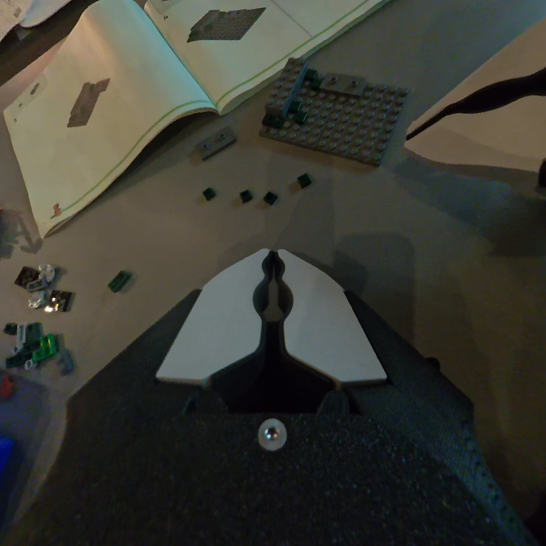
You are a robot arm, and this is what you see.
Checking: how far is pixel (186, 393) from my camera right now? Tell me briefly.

Looks like 61 millimeters.

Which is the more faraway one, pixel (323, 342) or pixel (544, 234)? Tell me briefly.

Pixel (544, 234) is further.

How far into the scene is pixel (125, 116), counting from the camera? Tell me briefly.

About 204 millimeters from the camera.

